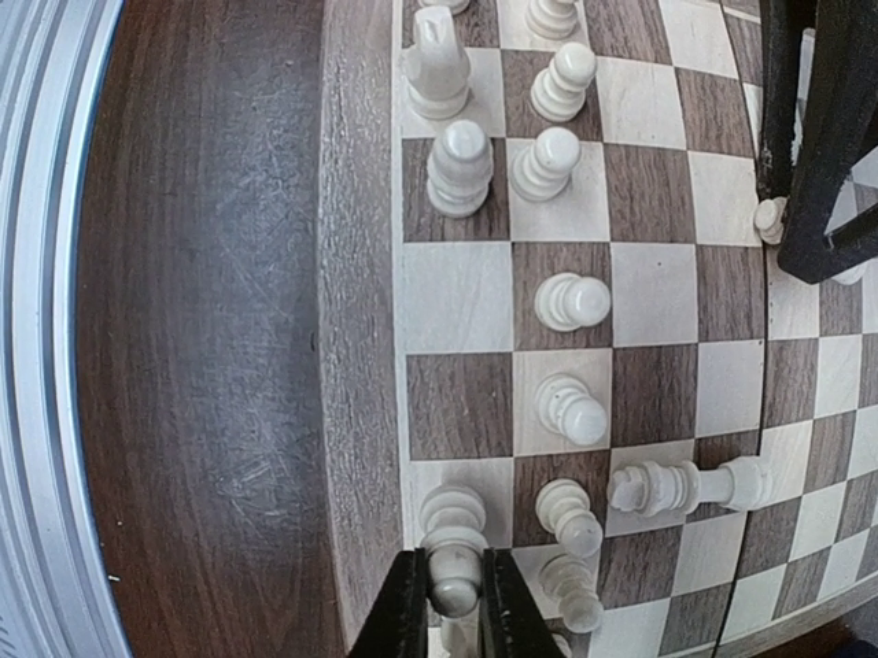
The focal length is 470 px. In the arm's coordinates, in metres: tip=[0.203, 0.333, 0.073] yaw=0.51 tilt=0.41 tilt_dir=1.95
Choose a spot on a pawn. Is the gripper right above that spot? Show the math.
Pawn: at (559, 88)
Going straight down, the gripper lands at: (453, 574)
Error right in the picture ~ 0.031 m
Error up in the picture ~ 0.117 m
Picture right, in the arm's axes = (cos(yaw), sin(yaw)) = (cos(0.51), sin(0.51)) = (0.873, 0.488)
Picture up, in the arm's axes = (-sin(yaw), cos(yaw)) = (-0.488, 0.873)
Move = error right * picture right + error up * picture up = 0.031 * (0.873, 0.488) + 0.117 * (-0.488, 0.873) = (-0.030, 0.117) m
Goal = tip + move = (0.203, 0.333) + (-0.030, 0.117) = (0.173, 0.450) m
Length of the move = sqrt((-0.030)**2 + 0.117**2) = 0.121 m
Lined up (within 0.02 m)? 0.121 >= 0.02, so no
